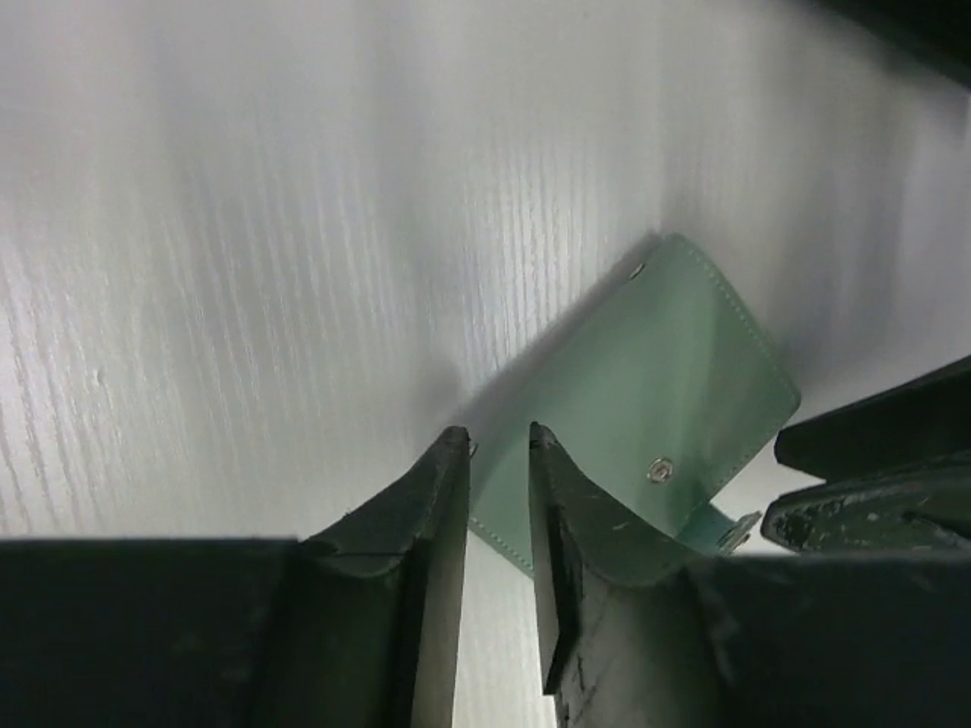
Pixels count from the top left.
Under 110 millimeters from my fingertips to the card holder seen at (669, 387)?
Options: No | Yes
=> Yes
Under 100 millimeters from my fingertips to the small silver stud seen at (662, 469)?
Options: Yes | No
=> Yes
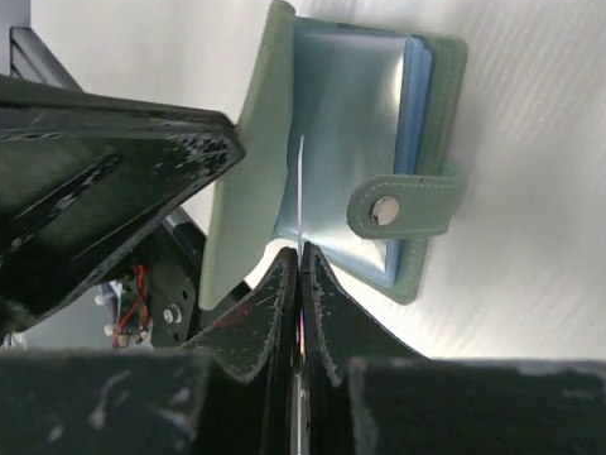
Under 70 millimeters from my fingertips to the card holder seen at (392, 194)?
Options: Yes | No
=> Yes
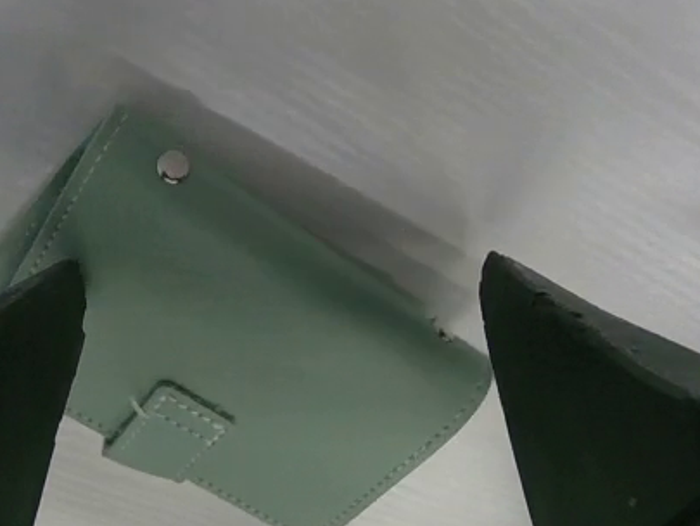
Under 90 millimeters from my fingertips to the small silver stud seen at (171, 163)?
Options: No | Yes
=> Yes
